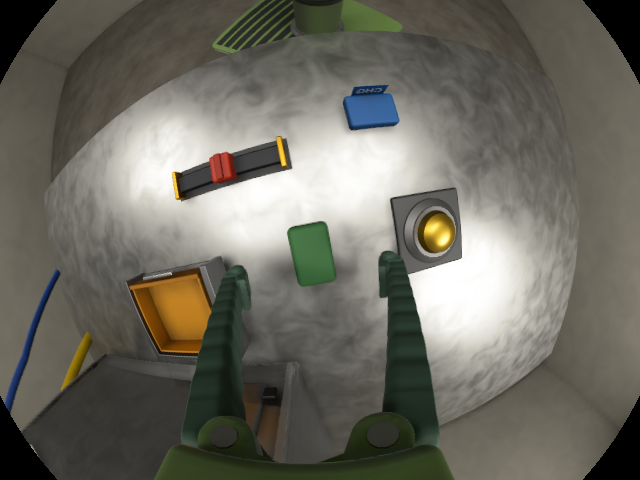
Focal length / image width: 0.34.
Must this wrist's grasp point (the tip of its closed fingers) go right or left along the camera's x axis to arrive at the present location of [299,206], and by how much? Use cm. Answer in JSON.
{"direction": "left", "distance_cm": 2.1}

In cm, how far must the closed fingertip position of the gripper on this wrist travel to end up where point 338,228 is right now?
9.6

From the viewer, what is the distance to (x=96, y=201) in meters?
0.28

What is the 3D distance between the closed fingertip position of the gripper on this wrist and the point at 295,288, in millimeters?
97

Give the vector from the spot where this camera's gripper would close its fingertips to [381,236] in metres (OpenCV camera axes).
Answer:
(0.097, -0.044, 0.075)

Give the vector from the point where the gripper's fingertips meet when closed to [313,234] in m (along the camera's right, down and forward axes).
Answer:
(-0.001, -0.046, 0.046)

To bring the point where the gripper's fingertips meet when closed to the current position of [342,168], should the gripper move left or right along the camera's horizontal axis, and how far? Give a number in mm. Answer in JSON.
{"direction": "right", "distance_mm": 39}

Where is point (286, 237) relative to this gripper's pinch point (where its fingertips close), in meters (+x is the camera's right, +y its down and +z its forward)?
(-0.040, -0.043, 0.072)

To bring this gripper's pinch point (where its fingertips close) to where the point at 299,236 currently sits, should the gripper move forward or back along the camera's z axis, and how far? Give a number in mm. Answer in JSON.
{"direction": "forward", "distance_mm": 46}

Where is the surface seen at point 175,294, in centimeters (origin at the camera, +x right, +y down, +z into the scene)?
(-24.7, 9.3, 30.1)

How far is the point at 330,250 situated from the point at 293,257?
0.164 ft

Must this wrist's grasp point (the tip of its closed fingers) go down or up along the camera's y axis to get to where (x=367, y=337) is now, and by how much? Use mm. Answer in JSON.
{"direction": "down", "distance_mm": 128}

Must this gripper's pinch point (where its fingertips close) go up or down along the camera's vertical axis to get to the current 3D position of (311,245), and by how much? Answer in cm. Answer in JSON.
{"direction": "up", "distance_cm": 3.2}

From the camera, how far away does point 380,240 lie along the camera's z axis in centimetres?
30.6

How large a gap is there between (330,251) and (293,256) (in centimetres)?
5.0

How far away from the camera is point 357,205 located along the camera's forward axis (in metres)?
0.30

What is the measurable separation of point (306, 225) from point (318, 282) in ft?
0.26

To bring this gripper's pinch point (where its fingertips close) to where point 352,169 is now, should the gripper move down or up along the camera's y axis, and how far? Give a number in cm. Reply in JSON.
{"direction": "up", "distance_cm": 13.8}

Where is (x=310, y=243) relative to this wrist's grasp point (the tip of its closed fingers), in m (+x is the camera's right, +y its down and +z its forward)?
(-0.005, -0.035, 0.048)

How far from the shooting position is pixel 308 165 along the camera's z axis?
0.938ft
